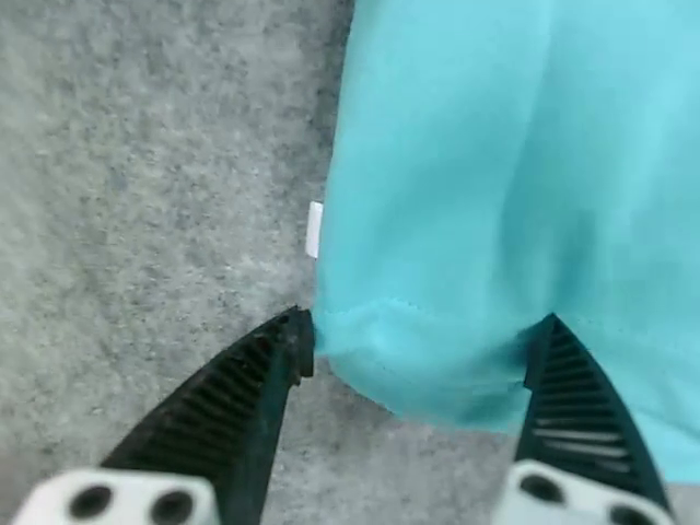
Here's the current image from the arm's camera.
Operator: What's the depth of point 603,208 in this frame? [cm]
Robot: 12.6 cm.
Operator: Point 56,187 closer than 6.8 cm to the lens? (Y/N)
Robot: N.
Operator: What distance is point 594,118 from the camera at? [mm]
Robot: 119 mm.
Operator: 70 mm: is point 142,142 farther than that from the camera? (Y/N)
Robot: Y.
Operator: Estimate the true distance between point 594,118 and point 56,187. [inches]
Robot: 5.4 in.
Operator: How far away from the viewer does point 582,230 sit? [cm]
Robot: 12.9 cm.
